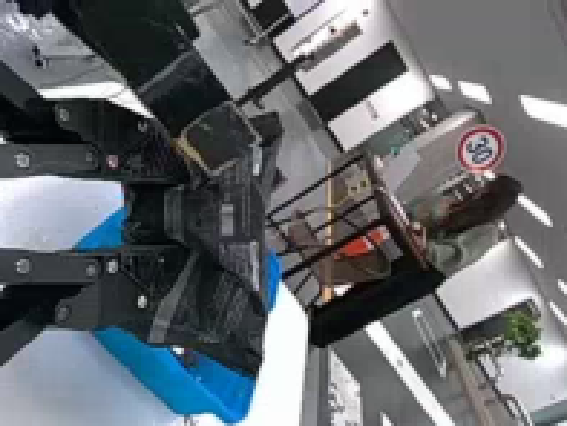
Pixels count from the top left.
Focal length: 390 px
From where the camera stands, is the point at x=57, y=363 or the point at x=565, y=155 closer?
the point at x=57, y=363

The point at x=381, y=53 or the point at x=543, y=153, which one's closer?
the point at x=543, y=153

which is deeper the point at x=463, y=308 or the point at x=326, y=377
the point at x=463, y=308

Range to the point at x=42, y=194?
roughly 0.42 m

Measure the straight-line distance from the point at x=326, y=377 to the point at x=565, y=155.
roughly 3.51 m

